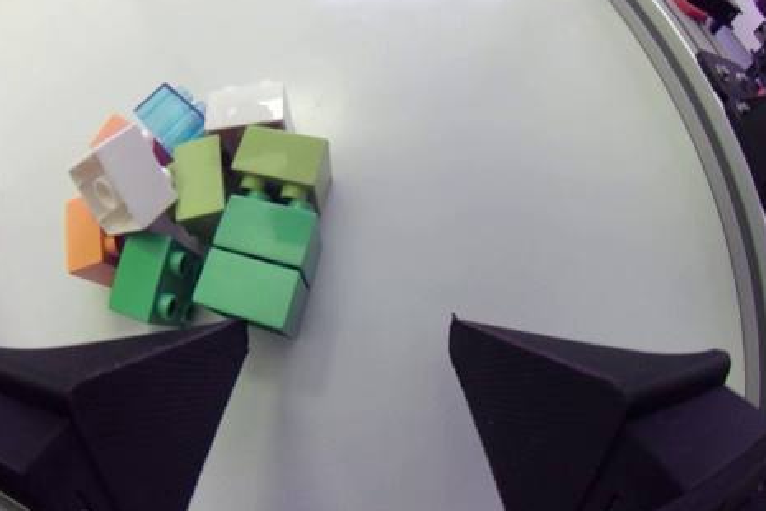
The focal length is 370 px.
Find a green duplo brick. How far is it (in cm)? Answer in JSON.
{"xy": [254, 290], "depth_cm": 11.3}
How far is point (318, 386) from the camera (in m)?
0.134
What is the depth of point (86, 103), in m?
0.178
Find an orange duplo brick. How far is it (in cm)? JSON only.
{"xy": [89, 244], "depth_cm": 11.9}
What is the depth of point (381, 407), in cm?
13.2
